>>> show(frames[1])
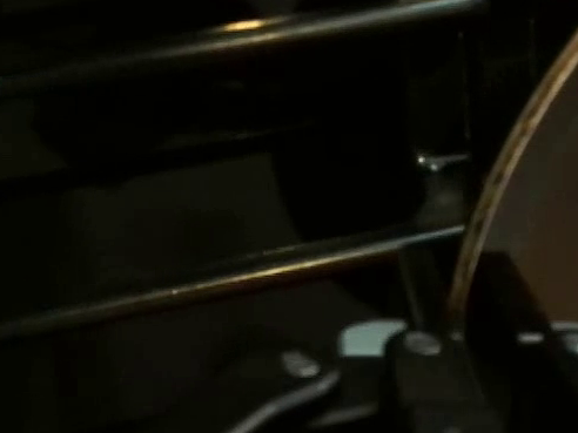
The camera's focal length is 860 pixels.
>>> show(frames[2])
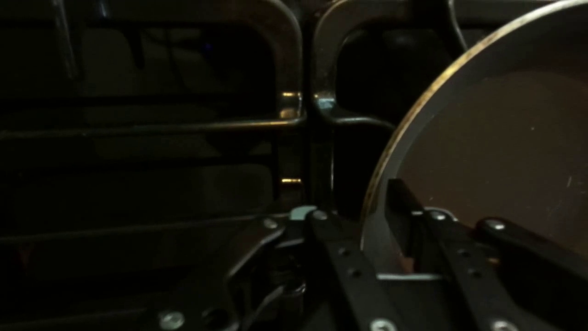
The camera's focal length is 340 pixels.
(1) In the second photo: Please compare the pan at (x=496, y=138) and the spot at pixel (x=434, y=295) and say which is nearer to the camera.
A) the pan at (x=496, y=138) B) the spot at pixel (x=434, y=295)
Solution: B
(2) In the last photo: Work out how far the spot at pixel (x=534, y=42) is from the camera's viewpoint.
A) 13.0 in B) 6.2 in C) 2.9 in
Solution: B
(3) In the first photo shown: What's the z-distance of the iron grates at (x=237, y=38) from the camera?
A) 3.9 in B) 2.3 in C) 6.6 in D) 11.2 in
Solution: C
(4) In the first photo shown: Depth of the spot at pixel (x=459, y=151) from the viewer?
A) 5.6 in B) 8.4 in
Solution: B
